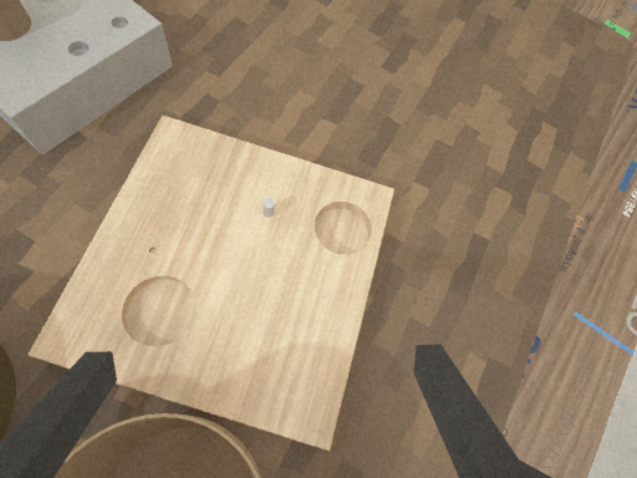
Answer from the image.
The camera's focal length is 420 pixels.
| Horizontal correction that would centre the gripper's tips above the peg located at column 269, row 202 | 0.110 m |
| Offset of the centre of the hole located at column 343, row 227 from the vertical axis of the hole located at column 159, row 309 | 0.127 m |
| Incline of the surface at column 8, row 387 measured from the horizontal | 90° |
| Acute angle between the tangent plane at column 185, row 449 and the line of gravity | 90° |
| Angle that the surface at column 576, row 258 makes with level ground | 0° |
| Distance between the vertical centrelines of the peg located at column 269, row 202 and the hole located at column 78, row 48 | 0.169 m |
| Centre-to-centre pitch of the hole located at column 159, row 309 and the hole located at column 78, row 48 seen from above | 0.186 m |
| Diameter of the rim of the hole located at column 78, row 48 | 0.013 m |
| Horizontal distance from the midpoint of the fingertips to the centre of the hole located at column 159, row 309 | 0.077 m |
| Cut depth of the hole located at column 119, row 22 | 0.005 m |
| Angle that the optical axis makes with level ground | 66° |
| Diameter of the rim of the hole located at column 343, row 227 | 0.040 m |
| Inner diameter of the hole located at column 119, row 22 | 0.011 m |
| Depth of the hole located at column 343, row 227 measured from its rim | 0.012 m |
